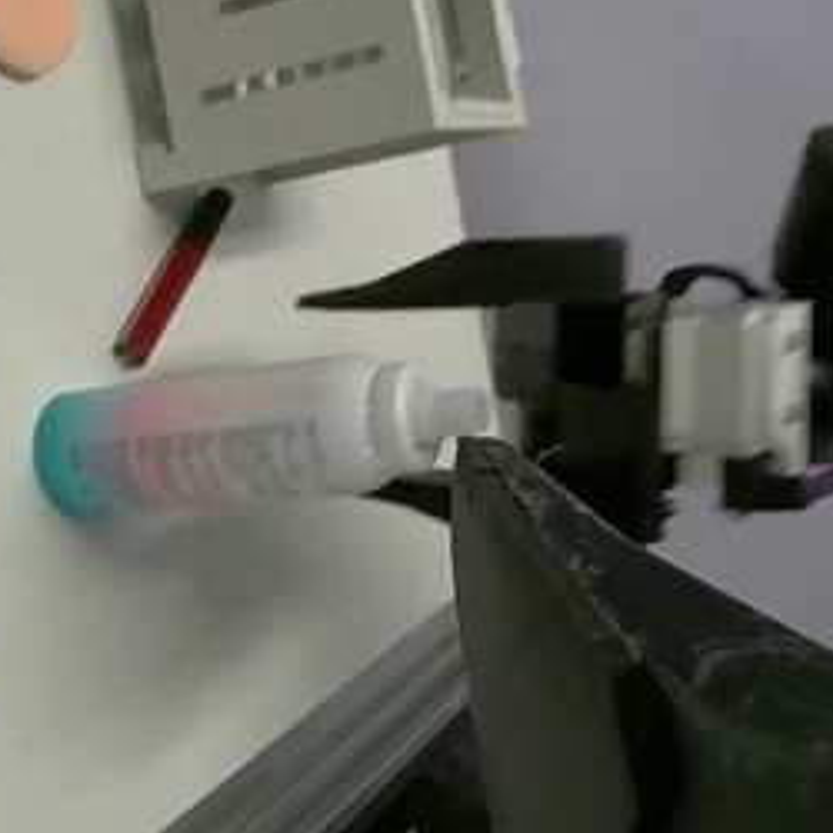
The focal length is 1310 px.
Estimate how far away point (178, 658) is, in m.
0.511
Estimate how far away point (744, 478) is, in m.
0.355
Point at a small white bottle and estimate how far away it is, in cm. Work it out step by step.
Position in the image: (314, 428)
Opposite edges: (257, 367), (268, 496)
Size in pixels = √((268 − 257)² + (496 − 367)²) = 129 px
True size ≈ 4.1 cm
Distance = focal length × true size / size in pixels = 1310 × 4.1 / 129 = 41.6 cm
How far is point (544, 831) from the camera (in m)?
0.100
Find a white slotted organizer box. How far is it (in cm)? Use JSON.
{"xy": [328, 11], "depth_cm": 48.5}
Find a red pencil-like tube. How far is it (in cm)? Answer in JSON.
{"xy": [174, 278], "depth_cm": 53.0}
